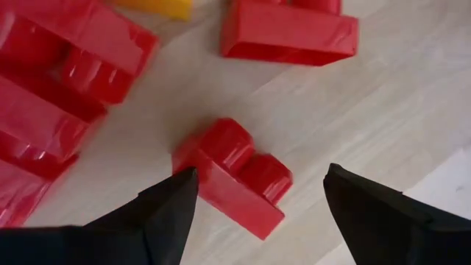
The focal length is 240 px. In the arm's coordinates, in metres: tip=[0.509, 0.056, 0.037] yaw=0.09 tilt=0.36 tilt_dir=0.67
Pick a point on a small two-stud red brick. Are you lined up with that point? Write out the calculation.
Small two-stud red brick: at (232, 173)
Spot straight below the gripper: (246, 163)
Gap right in the picture ≈ -0.009 m
Gap up in the picture ≈ -0.003 m
Picture right, in the arm's axes = (cos(yaw), sin(yaw)) = (cos(0.09), sin(0.09)) = (0.996, 0.090)
Picture up, in the arm's axes = (-sin(yaw), cos(yaw)) = (-0.090, 0.996)
Move = gap right · picture right + gap up · picture up = -0.009 · (0.996, 0.090) + (-0.003) · (-0.090, 0.996) = (-0.009, -0.004) m
Target = tip + move = (0.509, 0.056) + (-0.009, -0.004) = (0.500, 0.052) m
Distance to move = √((-0.009)² + (-0.004)²) = 0.010 m
Lined up (within 0.02 m)? 0.010 < 0.02, so yes
